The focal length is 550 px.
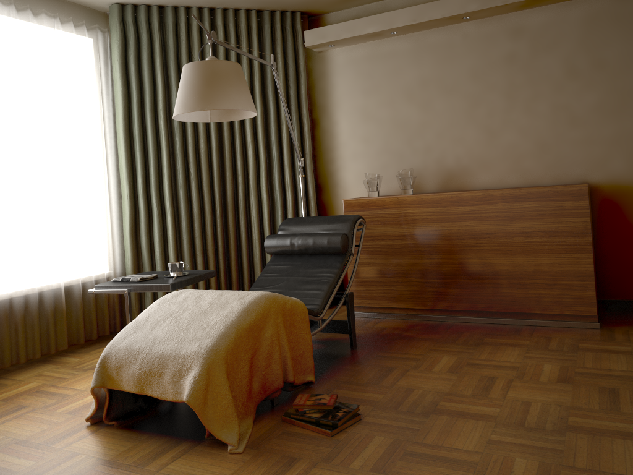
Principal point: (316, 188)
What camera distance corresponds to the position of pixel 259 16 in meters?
4.49

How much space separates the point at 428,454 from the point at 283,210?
2682mm

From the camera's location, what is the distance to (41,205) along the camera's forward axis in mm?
3559

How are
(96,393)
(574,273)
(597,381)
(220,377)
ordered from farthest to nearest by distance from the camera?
1. (574,273)
2. (597,381)
3. (96,393)
4. (220,377)

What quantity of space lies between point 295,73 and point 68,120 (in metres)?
1.77

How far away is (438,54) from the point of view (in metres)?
4.22

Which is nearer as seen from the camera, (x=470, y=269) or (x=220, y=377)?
(x=220, y=377)

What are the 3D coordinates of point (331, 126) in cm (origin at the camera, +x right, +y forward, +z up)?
(12, 467, 53)

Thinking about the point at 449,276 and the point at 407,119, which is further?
the point at 407,119

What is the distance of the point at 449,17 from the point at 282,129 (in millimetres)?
1542

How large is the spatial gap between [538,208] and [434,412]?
172 cm

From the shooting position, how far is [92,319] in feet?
12.6

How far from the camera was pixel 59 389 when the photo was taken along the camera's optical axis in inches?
116

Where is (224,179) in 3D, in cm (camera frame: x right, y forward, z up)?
(-74, 438, 7)

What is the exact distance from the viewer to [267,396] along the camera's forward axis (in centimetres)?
245

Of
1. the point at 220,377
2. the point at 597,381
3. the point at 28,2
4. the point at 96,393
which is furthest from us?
the point at 28,2

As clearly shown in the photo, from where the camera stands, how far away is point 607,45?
369cm

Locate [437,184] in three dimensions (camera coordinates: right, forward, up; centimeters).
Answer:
(94, 426, 3)

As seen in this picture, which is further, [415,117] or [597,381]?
[415,117]

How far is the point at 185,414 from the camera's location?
249cm

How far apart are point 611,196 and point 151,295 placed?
3352mm

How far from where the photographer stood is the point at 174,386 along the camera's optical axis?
2164mm

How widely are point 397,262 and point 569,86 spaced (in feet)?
5.64
